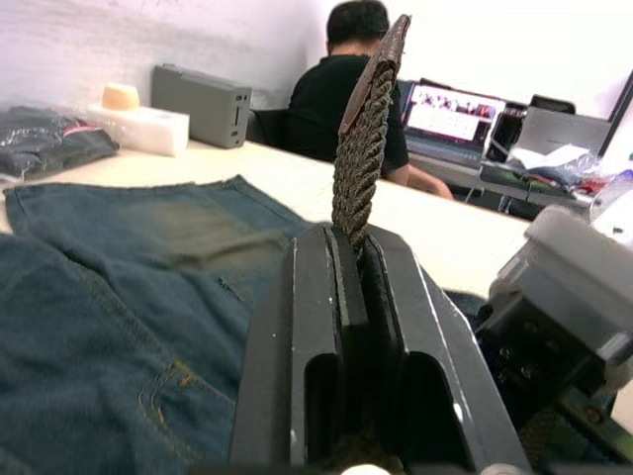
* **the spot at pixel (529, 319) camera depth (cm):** 13.6
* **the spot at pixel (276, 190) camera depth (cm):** 57.6
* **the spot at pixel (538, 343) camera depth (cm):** 13.5
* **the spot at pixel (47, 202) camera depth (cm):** 37.9
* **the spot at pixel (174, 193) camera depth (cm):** 47.8
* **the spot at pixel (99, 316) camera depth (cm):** 23.9
